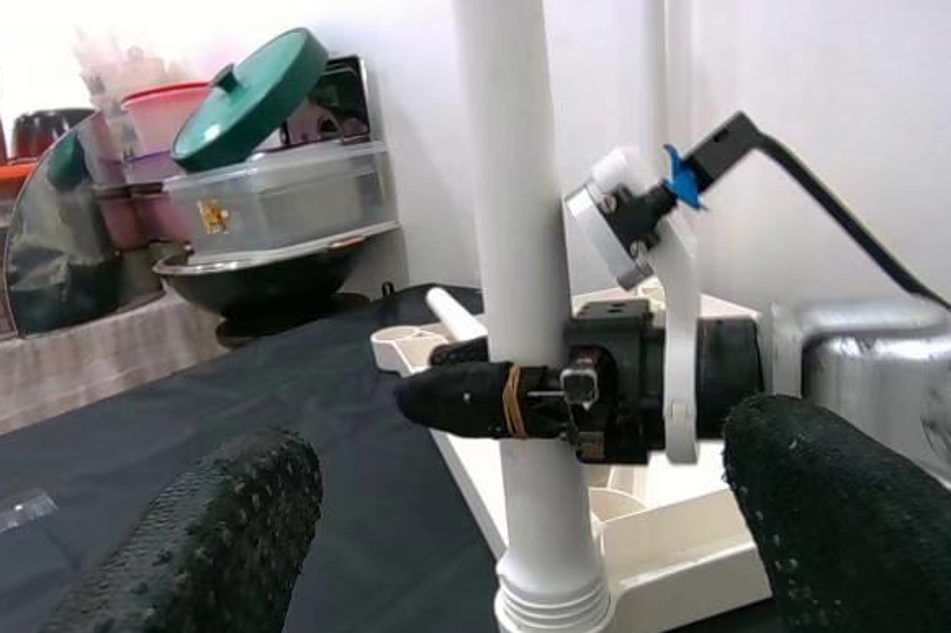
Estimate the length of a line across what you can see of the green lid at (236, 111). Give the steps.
Physical span ≈ 26.7 cm
Opposite edges: (180, 165), (314, 38)
Span in pixels = √((314 - 180)² + (165 - 38)²) = 185 px
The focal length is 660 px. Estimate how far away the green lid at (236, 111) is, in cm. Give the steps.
Distance from the camera = focal length × physical span / span in pixels = 660 × 26.7 / 185 = 95.3 cm
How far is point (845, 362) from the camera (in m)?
0.20
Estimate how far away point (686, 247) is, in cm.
22.0
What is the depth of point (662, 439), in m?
0.24
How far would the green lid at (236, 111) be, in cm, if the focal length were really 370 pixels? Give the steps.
Distance from the camera = focal length × physical span / span in pixels = 370 × 26.7 / 185 = 53.4 cm
